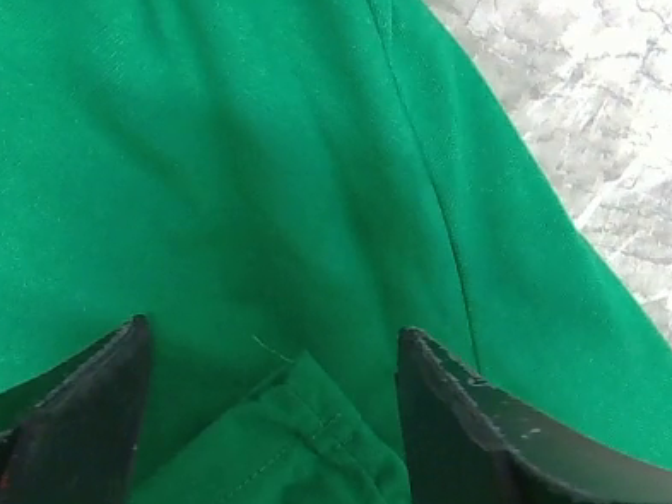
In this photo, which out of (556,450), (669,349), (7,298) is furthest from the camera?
(669,349)

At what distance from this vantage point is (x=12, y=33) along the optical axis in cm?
13.6

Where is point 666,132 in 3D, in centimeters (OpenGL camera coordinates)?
(9.0, 3.3, -18.7)

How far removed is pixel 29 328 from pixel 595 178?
0.149 meters

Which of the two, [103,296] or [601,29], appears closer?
[103,296]

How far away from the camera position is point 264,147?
0.491 ft

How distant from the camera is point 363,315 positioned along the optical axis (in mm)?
164

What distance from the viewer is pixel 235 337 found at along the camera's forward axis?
160 mm

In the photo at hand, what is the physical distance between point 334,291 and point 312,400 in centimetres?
2.9

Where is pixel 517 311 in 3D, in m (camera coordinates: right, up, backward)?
(0.046, -0.015, -0.174)

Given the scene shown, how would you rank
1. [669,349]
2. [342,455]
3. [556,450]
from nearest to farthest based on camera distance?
[556,450]
[342,455]
[669,349]

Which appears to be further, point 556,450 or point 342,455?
point 342,455

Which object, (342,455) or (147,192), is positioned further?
(342,455)

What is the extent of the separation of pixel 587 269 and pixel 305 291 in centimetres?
7.5

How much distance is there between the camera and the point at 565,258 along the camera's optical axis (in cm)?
17.5

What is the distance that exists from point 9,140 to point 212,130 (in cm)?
4.3

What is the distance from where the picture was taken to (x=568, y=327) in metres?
0.178

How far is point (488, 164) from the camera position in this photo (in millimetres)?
166

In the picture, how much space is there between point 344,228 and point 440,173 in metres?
0.026

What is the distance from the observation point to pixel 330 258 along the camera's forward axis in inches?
6.25

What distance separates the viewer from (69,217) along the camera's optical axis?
0.145m

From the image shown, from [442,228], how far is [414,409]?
0.050 m

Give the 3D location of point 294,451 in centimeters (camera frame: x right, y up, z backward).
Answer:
(-1.0, -5.0, -16.7)
